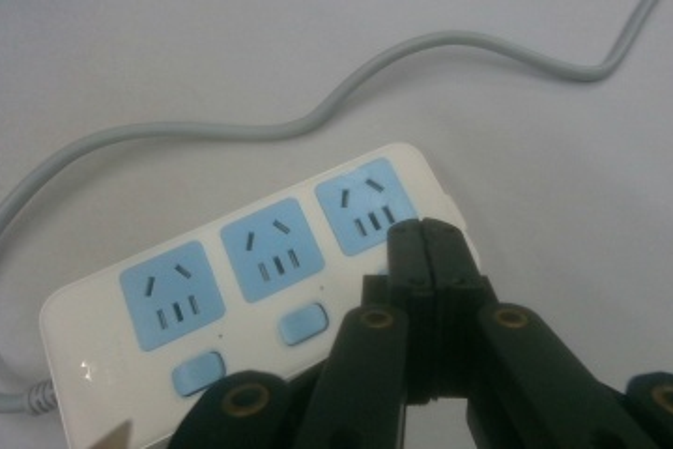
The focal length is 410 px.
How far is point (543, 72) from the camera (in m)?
0.225
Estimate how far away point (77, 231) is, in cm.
19.5
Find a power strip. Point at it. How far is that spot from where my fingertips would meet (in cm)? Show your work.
Where the fingertips would meet: pixel (416, 248), depth ≈ 11.2 cm
Power strip: pixel (258, 281), depth ≈ 16.0 cm
Ahead = object depth - fingertip depth = 16.0 - 11.2 = 4.8 cm
Right of the fingertips ≈ -5.8 cm
Down from the fingertips ≈ 1.6 cm
Total distance = √(ahead² + right² + down²) = √(4.8² + (-5.8)² + 1.6²) = 7.7 cm
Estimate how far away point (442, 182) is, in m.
0.206
